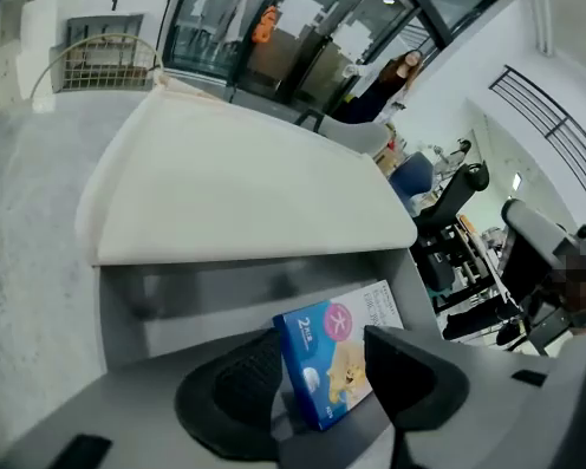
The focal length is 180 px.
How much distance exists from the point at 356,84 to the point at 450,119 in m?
2.281

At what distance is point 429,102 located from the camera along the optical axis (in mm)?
2231

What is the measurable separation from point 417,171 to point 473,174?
0.574 meters

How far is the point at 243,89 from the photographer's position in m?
2.144

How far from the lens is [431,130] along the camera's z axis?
2751 mm

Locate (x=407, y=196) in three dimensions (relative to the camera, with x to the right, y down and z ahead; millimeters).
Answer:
(1071, -375, 1464)

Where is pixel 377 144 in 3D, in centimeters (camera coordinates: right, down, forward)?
(38.6, -43.2, 73.2)

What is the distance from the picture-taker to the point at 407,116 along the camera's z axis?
2.503 metres

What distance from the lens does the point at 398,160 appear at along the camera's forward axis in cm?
269.8

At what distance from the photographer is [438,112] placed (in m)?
2.396

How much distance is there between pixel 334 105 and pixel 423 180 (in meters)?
2.141

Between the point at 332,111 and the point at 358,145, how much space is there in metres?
2.475

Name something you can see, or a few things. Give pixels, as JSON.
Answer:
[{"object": "lid", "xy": [245, 187]}, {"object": "package", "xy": [325, 365]}]

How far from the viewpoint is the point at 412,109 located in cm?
237.4

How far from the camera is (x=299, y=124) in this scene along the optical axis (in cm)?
95.2
